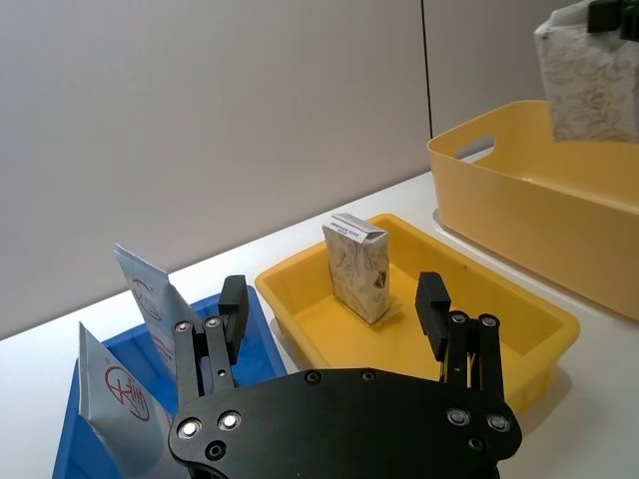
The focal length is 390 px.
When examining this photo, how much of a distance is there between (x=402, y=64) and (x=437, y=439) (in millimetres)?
582

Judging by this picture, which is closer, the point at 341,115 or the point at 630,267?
the point at 630,267

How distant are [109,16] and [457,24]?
0.473 metres

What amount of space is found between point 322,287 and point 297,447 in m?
0.326

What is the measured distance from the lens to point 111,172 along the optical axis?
1.505 ft

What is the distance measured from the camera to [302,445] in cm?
10.1

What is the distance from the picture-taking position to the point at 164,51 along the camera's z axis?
1.399 feet

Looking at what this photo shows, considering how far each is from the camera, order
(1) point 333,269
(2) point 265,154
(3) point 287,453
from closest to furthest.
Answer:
(3) point 287,453, (1) point 333,269, (2) point 265,154

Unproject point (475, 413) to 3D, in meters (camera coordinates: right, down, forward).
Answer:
(0.044, 0.048, 0.109)

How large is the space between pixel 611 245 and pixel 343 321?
0.243 metres

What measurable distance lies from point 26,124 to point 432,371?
0.465m

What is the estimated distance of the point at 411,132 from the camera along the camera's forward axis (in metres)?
0.650

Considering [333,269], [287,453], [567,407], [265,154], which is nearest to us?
[287,453]

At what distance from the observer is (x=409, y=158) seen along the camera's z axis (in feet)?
2.213

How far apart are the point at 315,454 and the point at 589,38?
284mm

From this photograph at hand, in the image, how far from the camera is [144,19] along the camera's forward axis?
0.402 m

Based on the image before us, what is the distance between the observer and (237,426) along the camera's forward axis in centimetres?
10.7

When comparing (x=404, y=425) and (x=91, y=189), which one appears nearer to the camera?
(x=404, y=425)

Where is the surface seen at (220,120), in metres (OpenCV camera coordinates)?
(-0.123, -0.151, 0.491)

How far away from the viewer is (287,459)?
9.8 cm

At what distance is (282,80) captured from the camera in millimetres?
506

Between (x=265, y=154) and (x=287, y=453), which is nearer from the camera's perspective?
(x=287, y=453)

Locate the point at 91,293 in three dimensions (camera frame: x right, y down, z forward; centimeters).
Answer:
(-29.7, 7.0, 51.0)
